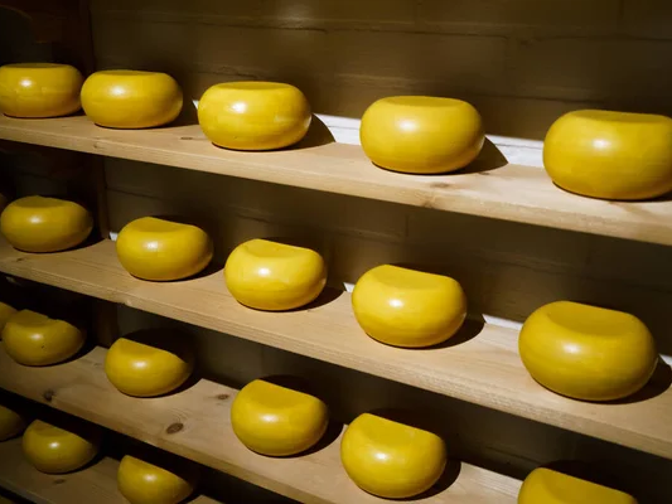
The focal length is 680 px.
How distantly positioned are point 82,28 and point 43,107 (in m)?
0.23

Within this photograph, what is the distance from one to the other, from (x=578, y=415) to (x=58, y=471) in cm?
128

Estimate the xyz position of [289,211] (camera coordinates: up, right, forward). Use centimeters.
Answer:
(9, -10, 142)

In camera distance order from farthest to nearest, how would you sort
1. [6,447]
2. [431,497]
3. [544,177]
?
[6,447] → [431,497] → [544,177]

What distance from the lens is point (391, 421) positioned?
1.30 metres

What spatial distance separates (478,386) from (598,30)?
1.91 ft

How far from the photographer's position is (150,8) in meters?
1.43

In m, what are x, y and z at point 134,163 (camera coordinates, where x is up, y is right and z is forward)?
(0.21, -0.47, 1.59)

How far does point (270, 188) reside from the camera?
1.42 m

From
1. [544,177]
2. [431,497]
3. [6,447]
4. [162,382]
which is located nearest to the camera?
[544,177]

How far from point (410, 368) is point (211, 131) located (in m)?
0.52

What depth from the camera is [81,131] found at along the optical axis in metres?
1.30

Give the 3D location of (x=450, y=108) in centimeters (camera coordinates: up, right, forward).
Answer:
(22, 17, 102)

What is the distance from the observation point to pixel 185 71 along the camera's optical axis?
1.43m

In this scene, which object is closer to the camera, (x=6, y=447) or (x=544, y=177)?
(x=544, y=177)

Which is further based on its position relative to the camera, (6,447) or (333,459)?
(6,447)

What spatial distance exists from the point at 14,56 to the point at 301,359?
1.03 metres

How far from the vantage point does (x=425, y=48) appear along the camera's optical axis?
1.18 m

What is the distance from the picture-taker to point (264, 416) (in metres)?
1.32

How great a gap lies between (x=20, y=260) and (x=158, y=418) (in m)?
0.46

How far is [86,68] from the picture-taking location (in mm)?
1524

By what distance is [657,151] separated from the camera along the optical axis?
2.87 ft
